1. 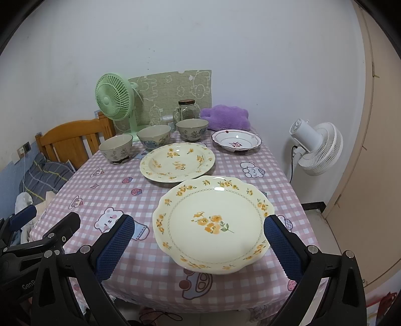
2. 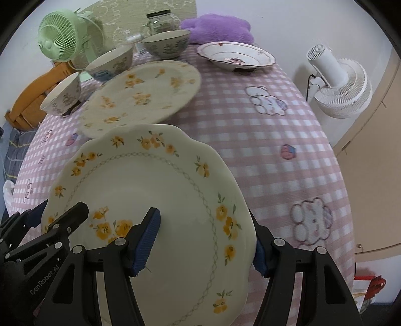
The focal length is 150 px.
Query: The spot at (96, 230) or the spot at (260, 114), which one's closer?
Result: spot at (96, 230)
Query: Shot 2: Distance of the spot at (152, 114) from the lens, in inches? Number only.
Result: 6.5
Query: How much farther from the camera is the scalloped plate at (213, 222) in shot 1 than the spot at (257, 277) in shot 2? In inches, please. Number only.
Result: 6.3
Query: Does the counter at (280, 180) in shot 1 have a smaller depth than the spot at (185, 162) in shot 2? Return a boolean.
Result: False
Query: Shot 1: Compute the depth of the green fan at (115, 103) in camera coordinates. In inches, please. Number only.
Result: 19.4
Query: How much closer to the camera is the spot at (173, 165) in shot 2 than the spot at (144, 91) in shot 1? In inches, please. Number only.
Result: 21.2
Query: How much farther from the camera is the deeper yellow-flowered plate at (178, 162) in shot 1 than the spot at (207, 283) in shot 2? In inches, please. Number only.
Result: 14.6
